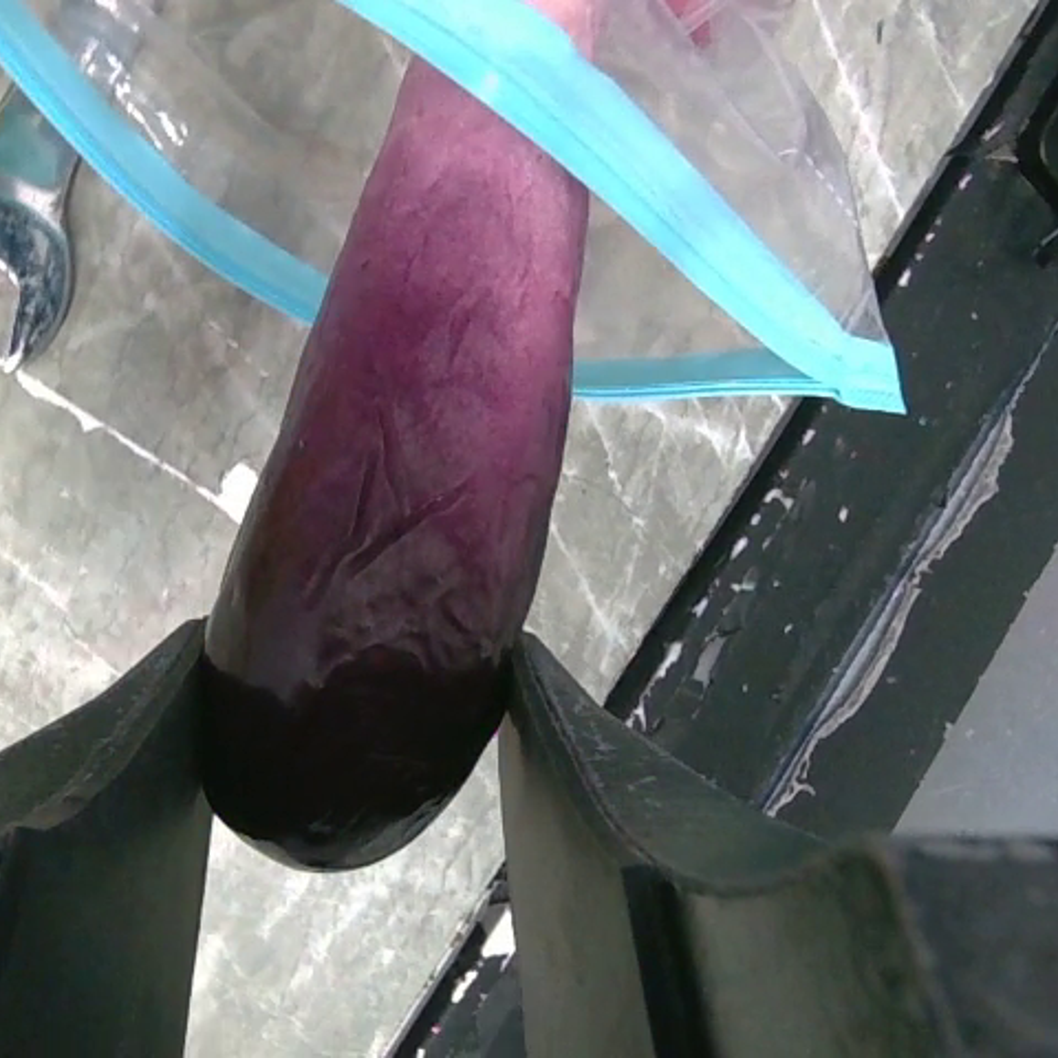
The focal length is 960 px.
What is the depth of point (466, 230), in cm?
12.9
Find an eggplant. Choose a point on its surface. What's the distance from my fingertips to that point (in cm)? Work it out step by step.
Where the fingertips would meet: pixel (368, 647), depth ~ 14.9 cm
Eggplant: pixel (380, 578), depth ~ 11.8 cm
Forward = object depth - fingertip depth = 11.8 - 14.9 = -3.1 cm
Right of the fingertips ~ 0.3 cm
Down from the fingertips ~ -1.2 cm
Total distance = sqrt(forward**2 + right**2 + down**2) = sqrt((-3.1)**2 + 0.3**2 + (-1.2)**2) = 3.3 cm
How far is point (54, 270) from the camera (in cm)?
22.3
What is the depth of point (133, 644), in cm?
24.6
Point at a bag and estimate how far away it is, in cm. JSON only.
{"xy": [186, 89], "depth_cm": 23.1}
